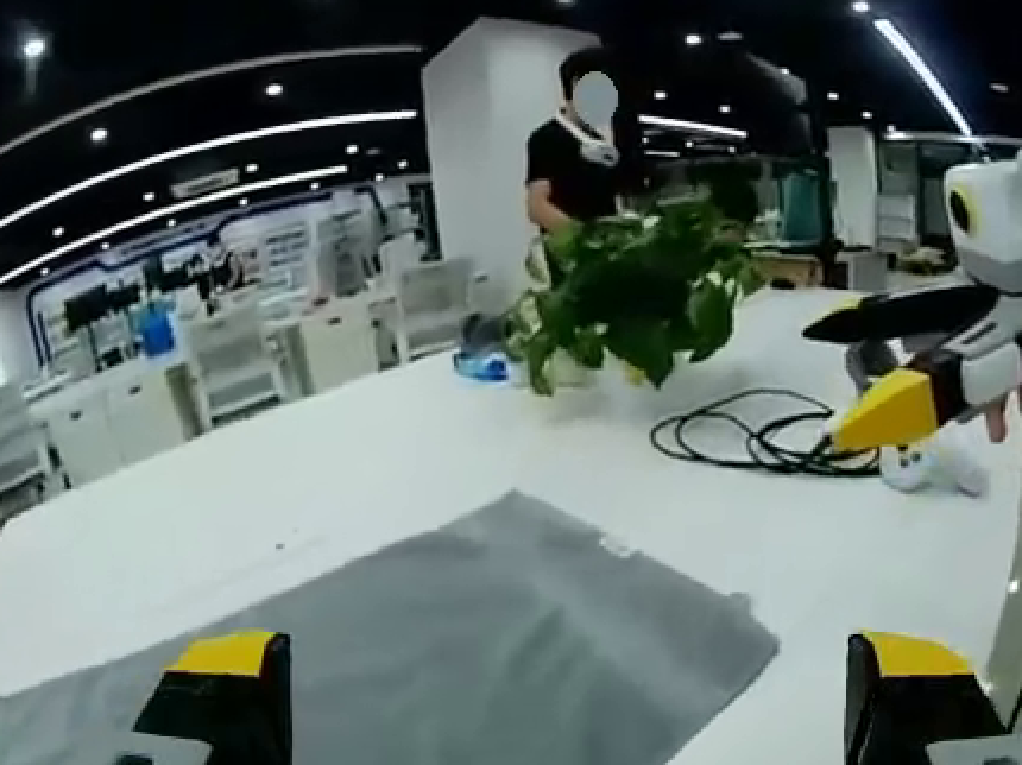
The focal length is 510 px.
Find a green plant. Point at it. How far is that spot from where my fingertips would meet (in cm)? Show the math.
Where the fingertips would meet: at (579, 609), depth ≈ 12.4 cm
Green plant: at (645, 291), depth ≈ 64.1 cm
Ahead = object depth − fingertip depth = 64.1 − 12.4 = 51.7 cm
Right of the fingertips ≈ 7.5 cm
Down from the fingertips ≈ -21.0 cm
Total distance = √(ahead² + right² + down²) = √(51.7² + 7.5² + (-21.0)²) = 56.3 cm
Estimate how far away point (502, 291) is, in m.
2.906
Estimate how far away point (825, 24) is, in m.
3.005
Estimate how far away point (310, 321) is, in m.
2.375
